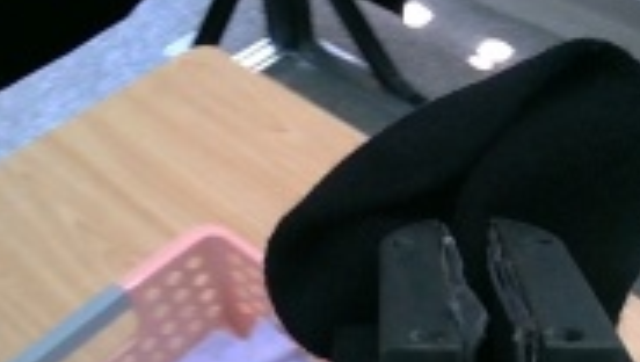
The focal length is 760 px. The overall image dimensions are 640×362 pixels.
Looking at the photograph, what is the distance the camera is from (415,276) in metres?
0.090

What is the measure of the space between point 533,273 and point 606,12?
1807 mm

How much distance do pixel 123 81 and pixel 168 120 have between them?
111.6cm

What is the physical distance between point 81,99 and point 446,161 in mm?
1656

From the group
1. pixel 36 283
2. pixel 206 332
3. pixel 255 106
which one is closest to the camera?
pixel 206 332

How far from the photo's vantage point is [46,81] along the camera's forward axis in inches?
67.99

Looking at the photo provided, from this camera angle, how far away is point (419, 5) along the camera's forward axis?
1823 mm

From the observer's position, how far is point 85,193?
585 millimetres

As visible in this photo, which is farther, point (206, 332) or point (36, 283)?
point (36, 283)

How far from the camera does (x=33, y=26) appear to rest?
1.227 metres

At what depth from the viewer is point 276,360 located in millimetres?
441

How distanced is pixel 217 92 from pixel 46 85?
1185 millimetres

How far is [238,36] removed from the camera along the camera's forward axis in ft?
5.923

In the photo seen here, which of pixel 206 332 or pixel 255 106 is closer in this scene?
pixel 206 332

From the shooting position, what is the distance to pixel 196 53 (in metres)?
0.693

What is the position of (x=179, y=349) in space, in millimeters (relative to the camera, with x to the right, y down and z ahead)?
(-84, 103, 464)

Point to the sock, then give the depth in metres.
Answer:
(481, 196), 0.108 metres

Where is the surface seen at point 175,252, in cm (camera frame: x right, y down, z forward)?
(-8.0, 4.1, 43.4)
